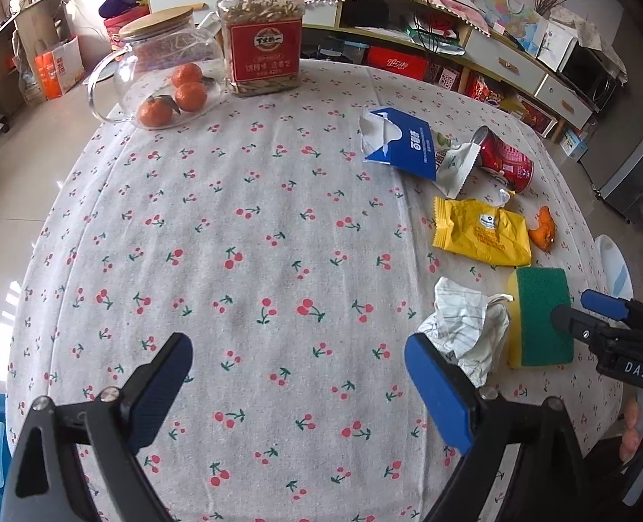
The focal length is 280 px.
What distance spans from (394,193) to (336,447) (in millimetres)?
206

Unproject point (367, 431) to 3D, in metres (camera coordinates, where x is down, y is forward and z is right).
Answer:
(0.109, 0.151, 0.032)

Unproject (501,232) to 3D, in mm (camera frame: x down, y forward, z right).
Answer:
(-28, 235, 182)

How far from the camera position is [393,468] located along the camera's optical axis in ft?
0.456

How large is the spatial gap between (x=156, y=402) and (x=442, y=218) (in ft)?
0.790

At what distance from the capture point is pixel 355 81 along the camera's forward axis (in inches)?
12.72

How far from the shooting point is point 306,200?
222 mm

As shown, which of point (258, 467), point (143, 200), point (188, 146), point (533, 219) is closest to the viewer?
point (258, 467)

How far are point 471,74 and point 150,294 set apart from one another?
4.759 ft

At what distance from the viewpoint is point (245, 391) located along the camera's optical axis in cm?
15.3

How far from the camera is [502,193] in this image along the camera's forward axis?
0.837 feet

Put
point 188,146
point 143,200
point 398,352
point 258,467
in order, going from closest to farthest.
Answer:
point 258,467
point 398,352
point 143,200
point 188,146

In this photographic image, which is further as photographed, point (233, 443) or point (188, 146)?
point (188, 146)

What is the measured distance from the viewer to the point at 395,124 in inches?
9.45

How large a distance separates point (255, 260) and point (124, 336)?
0.368 feet

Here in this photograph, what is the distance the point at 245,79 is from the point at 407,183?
0.218 m

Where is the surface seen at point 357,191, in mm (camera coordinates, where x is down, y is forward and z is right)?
(-60, 233, 32)

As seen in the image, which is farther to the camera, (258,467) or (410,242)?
(410,242)

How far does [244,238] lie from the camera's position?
0.199 meters

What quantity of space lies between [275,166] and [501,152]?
0.901 feet

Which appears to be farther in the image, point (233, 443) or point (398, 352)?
point (398, 352)

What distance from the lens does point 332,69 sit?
0.333 metres

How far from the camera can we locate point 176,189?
8.32 inches
